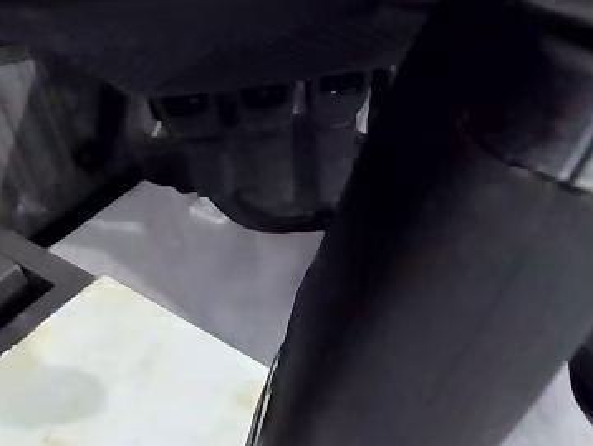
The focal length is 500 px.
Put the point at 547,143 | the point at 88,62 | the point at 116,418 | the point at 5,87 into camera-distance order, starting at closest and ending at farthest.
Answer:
the point at 547,143 → the point at 88,62 → the point at 116,418 → the point at 5,87

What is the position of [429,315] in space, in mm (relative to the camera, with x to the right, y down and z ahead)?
(14, 10, 53)

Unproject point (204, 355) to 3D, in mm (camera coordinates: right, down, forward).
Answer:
(-41, 60, 226)

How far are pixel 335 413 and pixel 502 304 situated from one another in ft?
0.084

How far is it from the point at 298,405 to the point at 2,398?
0.623ft

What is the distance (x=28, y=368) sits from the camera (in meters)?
0.217

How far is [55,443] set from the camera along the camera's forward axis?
7.63 inches

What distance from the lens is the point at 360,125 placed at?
116 mm

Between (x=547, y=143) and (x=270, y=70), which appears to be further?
(x=270, y=70)

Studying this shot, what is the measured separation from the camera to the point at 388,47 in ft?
0.226

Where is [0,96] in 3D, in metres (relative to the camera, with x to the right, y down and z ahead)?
(-0.443, -0.188, 0.771)

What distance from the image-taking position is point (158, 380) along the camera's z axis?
8.50 inches

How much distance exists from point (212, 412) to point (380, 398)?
164 mm

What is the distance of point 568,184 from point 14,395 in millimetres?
227

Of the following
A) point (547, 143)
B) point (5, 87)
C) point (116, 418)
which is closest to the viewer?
point (547, 143)

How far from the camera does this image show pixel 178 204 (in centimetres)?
99.5

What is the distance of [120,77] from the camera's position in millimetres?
70

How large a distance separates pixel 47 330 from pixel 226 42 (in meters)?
0.211

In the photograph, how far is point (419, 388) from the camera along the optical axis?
0.188ft

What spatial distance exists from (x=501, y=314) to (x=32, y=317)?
238mm

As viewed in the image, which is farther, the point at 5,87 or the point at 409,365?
the point at 5,87

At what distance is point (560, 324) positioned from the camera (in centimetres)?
5.2

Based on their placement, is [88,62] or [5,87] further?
[5,87]
